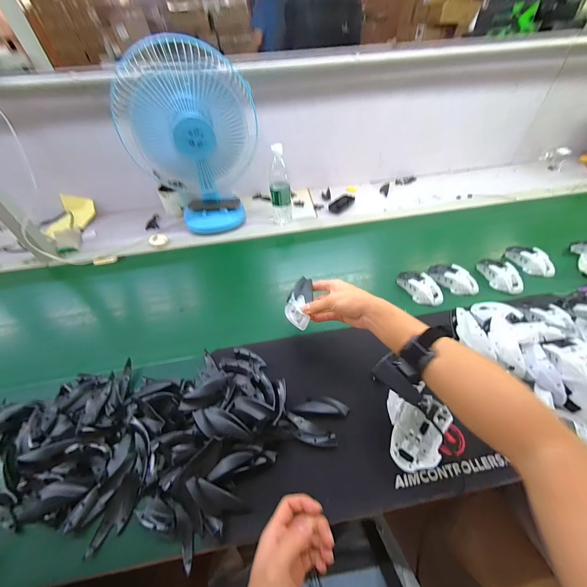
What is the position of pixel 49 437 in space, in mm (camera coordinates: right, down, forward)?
(-414, 245, 444)

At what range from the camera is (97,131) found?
0.812m

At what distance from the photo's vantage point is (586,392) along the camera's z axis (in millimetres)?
399

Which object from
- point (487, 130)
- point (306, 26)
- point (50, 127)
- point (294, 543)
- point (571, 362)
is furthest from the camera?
point (306, 26)

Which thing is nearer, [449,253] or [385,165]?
[385,165]

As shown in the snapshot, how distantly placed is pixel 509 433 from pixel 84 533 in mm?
545

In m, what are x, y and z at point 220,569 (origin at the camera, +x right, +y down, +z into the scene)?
(-0.126, 0.476, 0.452)

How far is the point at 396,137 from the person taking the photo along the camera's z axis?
3.285 ft

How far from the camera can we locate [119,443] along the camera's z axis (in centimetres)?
43.3

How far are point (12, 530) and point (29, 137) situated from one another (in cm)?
88.0

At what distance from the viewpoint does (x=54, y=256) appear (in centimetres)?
78.2

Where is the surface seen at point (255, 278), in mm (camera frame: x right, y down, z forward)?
(-200, -77, 1390)

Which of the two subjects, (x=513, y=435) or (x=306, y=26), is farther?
(x=306, y=26)

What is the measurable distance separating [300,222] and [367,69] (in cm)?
52.0

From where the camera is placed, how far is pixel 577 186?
37.59 inches

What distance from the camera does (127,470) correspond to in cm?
41.2

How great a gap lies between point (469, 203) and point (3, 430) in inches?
52.04

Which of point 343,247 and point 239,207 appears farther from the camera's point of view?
point 343,247

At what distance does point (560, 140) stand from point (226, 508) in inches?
65.43

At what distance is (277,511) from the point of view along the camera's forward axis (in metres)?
0.324

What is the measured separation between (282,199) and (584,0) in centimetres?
134.3

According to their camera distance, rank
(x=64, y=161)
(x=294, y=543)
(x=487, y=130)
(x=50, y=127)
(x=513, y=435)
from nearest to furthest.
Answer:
(x=513, y=435) → (x=294, y=543) → (x=50, y=127) → (x=64, y=161) → (x=487, y=130)

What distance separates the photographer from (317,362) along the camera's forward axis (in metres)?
0.548
